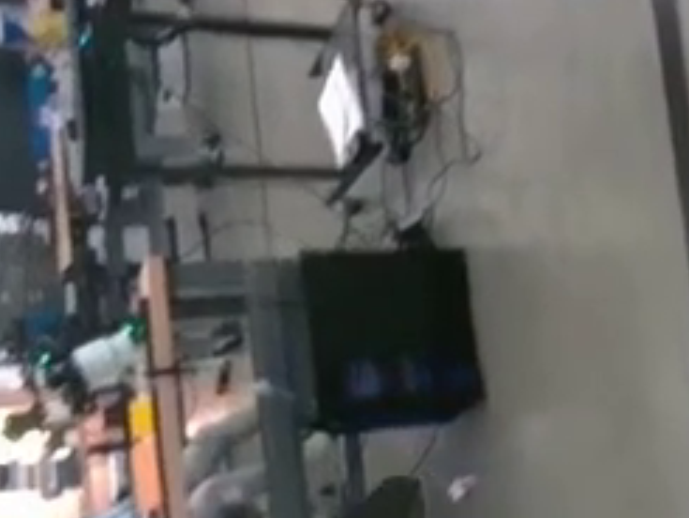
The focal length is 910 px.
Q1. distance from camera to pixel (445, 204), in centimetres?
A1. Close to 262 centimetres.

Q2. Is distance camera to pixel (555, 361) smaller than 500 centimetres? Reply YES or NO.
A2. YES

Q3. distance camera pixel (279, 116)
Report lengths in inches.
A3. Somewhere near 143 inches.

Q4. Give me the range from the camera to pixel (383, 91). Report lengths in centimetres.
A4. Pixel (383, 91) sits about 278 centimetres away.

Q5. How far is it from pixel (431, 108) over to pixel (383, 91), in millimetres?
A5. Approximately 182 millimetres.

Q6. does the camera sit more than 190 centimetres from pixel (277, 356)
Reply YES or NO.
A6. YES

